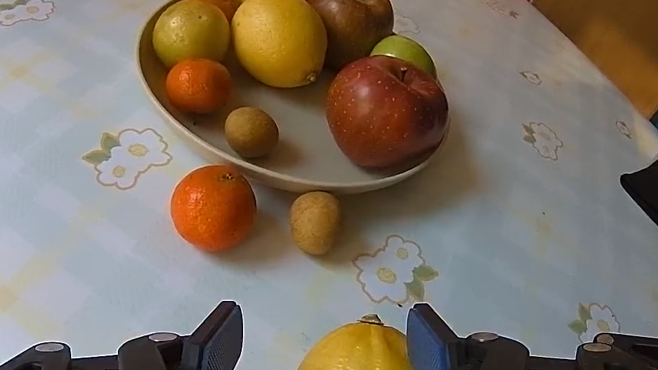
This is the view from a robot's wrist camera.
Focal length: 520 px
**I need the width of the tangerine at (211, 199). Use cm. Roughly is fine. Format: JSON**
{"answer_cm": 4}

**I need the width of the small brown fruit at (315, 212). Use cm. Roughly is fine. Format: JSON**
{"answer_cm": 2}

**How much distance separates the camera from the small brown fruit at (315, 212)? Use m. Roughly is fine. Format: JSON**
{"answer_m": 0.24}

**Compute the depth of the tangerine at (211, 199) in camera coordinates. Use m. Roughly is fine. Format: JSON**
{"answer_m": 0.21}

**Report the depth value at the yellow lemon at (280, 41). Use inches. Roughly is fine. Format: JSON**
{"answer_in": 11}

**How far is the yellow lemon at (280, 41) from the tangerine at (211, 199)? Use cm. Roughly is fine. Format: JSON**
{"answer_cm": 11}

